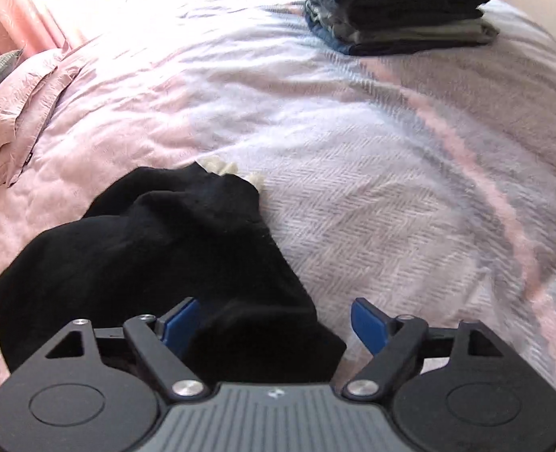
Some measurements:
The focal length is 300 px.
Operator: Measure the straight-line distance from the crumpled black garment at pixel (x=144, y=248) to the bed at pixel (x=404, y=175). In inches, please.
Robot: 10.0
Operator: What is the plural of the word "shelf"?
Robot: The plural of "shelf" is "shelves".
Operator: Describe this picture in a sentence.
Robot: A robot gripper with blue pads is held above a bed with a pale pink and grey cover, where a dark garment lies spread out and a stack of folded cloth sits near the top edge.
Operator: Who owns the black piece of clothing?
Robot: I can't tell who owns it from the photo.
